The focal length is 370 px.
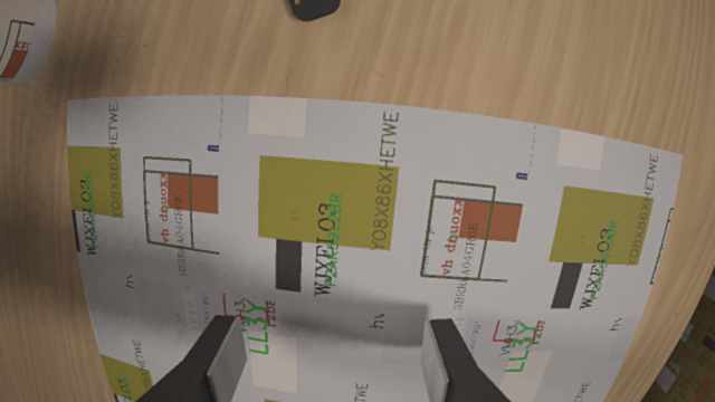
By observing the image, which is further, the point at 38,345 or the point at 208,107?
the point at 38,345

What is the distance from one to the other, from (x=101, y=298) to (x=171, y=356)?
0.050 m

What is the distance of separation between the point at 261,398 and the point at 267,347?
0.034m

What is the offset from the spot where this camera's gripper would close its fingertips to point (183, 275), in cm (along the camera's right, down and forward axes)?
(-6.8, -2.3, 1.1)

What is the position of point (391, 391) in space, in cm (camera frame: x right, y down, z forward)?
(1.6, 9.1, 15.8)

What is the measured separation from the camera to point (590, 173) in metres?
0.130

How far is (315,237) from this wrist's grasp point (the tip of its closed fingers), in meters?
0.043

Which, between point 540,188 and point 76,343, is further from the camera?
point 76,343

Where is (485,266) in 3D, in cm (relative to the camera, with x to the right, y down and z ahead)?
(5.2, 2.7, 14.2)

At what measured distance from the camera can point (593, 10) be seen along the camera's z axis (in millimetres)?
115

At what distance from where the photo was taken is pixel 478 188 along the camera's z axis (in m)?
0.135

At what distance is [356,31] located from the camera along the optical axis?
0.409ft

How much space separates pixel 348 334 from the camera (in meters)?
0.152

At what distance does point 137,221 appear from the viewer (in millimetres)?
146

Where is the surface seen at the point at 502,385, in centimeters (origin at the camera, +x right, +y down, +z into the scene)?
(7.1, 9.1, 15.5)

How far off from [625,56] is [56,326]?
339 millimetres

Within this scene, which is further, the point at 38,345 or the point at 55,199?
the point at 38,345

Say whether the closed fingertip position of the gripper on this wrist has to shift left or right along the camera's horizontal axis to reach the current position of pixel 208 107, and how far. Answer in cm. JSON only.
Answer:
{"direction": "left", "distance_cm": 4.9}

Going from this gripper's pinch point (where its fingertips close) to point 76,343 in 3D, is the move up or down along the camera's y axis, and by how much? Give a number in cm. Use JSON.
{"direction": "down", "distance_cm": 3.1}

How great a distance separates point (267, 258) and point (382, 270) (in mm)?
47

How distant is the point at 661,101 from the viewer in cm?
12.1

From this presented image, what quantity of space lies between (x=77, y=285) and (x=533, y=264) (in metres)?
0.230

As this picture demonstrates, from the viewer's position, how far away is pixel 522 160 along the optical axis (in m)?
0.131

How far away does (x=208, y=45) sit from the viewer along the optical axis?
0.420 feet

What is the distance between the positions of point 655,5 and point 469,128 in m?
0.114
